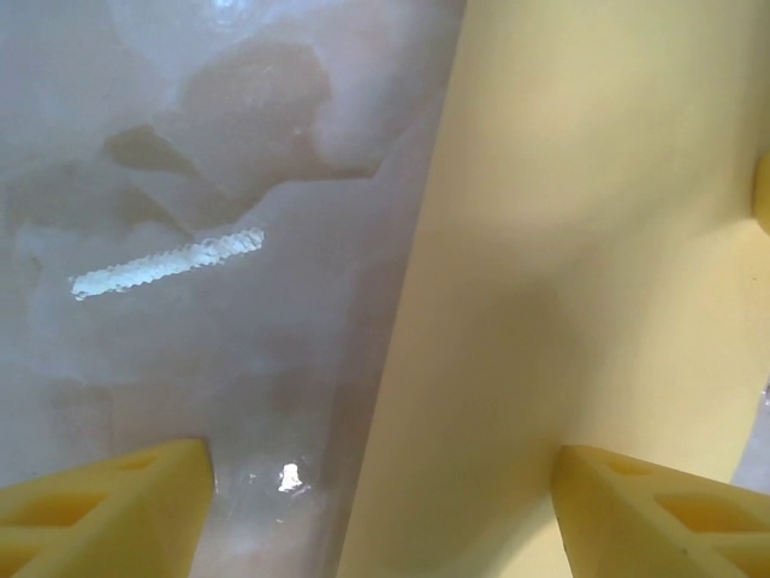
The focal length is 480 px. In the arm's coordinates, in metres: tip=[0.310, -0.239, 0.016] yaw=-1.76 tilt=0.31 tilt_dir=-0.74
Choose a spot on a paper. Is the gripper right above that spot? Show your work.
Paper: at (578, 241)
Where the gripper would land: (379, 461)
Offset right in the picture: about 0.037 m
Offset up in the picture: about 0.045 m
Picture right, in the arm's axes = (cos(yaw), sin(yaw)) = (cos(-1.76), sin(-1.76)) = (-0.188, -0.982)
Picture up, in the arm's axes = (-sin(yaw), cos(yaw)) = (0.982, -0.188)
Move = offset right * picture right + offset up * picture up = 0.037 * (-0.188, -0.982) + 0.045 * (0.982, -0.188) = (0.037, -0.045) m
Goal = tip + move = (0.310, -0.239) + (0.037, -0.045) = (0.347, -0.284) m
Distance to move = sqrt(0.037^2 + (-0.045)^2) = 0.058 m
Lined up (within 0.02 m)? 0.058 >= 0.02, so no
